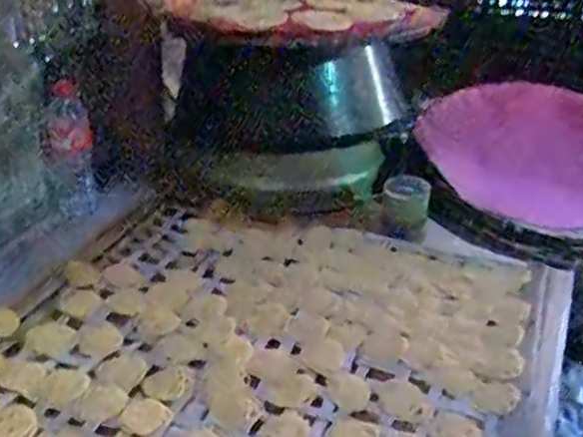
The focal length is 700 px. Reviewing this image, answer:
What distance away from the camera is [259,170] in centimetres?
111.1

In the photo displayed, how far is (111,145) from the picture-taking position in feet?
4.034

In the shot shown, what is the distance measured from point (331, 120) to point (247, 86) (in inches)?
5.84

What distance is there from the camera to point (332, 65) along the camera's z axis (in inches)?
40.92

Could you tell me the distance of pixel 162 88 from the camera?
131.9 centimetres

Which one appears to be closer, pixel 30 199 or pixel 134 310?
pixel 134 310

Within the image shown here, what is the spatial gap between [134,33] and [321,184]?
47.8 centimetres

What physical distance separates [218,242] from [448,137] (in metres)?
0.437

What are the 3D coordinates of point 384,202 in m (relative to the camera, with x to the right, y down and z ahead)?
(0.137, -0.024, 1.027)

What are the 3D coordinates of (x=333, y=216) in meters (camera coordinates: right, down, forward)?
(0.063, -0.004, 1.050)

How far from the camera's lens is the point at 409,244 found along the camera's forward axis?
0.976 meters

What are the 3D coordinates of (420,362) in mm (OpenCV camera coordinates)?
(138, 154, 752)

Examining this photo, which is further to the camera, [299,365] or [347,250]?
[347,250]

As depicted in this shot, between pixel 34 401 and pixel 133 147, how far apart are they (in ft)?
2.017

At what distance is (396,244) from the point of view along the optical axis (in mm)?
975

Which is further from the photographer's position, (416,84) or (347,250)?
(416,84)

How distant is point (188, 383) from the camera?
72.4cm

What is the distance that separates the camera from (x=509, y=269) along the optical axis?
0.899 metres

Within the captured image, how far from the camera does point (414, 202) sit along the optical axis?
100.6 cm

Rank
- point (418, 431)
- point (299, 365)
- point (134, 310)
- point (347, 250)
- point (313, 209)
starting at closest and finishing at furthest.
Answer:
point (418, 431) → point (299, 365) → point (134, 310) → point (347, 250) → point (313, 209)

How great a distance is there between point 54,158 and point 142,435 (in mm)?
683

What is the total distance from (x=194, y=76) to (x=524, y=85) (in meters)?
0.520

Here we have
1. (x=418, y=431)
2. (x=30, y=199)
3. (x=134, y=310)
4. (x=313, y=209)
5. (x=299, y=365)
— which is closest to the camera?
(x=418, y=431)
